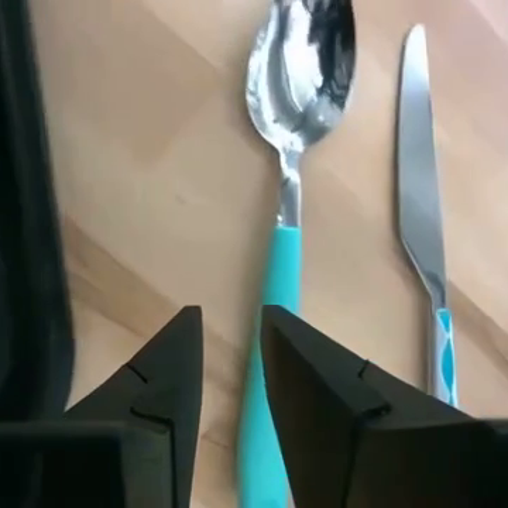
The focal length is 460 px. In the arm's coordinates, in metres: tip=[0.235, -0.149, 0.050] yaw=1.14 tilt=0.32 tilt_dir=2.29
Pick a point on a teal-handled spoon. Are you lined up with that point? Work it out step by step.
Teal-handled spoon: pixel (292, 141)
Going straight down, the gripper lands at: (203, 288)
Gap right in the picture ~ 0.034 m
Gap up in the picture ~ 0.054 m
Picture right, in the arm's axes = (cos(yaw), sin(yaw)) = (cos(1.14), sin(1.14)) = (0.418, 0.909)
Picture up, in the arm's axes = (-sin(yaw), cos(yaw)) = (-0.909, 0.418)
Move = gap right * picture right + gap up * picture up = 0.034 * (0.418, 0.909) + 0.054 * (-0.909, 0.418) = (-0.035, 0.053) m
Target = tip + move = (0.235, -0.149) + (-0.035, 0.053) = (0.200, -0.096) m
Length of the move = sqrt((-0.035)**2 + 0.053**2) = 0.064 m
Lined up (within 0.02 m)? 0.064 >= 0.02, so no
